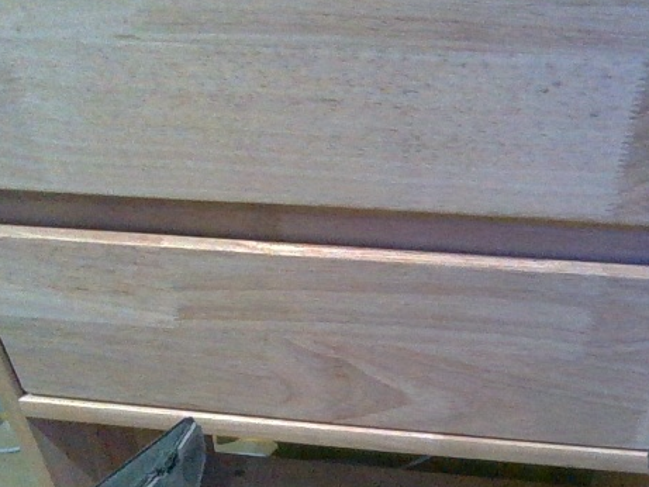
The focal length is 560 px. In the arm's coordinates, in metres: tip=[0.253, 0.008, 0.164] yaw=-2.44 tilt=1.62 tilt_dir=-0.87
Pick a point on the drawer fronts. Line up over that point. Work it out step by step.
Drawer fronts: pixel (349, 334)
Going straight down, the gripper lands: below the picture
Offset right in the picture ≈ -0.020 m
Offset up in the picture ≈ 0.206 m
Picture right, in the arm's axes = (cos(yaw), sin(yaw)) = (cos(-2.44), sin(-2.44)) = (-0.764, -0.645)
Picture up, in the arm's axes = (-sin(yaw), cos(yaw)) = (0.645, -0.764)
Move = offset right · picture right + offset up · picture up = -0.020 · (-0.764, -0.645) + 0.206 · (0.645, -0.764) = (0.148, -0.144) m
Target = tip + move = (0.253, 0.008) + (0.148, -0.144) = (0.401, -0.136) m
Distance to move = √(0.148² + (-0.144)²) = 0.206 m
Lined up to begin with (within 0.02 m)? 0.206 ≥ 0.02, so no
